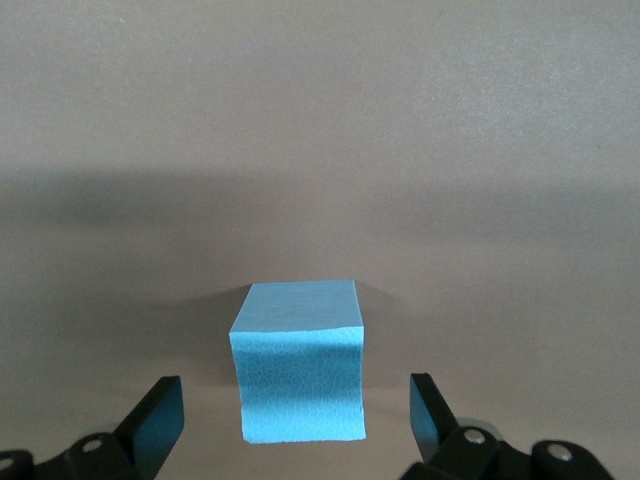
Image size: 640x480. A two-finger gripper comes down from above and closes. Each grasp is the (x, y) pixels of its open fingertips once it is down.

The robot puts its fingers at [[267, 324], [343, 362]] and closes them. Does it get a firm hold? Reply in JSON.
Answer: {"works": false, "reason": "too_narrow"}

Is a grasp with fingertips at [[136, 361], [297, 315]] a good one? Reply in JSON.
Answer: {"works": false, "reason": "finger_hits_object"}

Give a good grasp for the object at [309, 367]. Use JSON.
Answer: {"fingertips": [[230, 356], [379, 349]]}

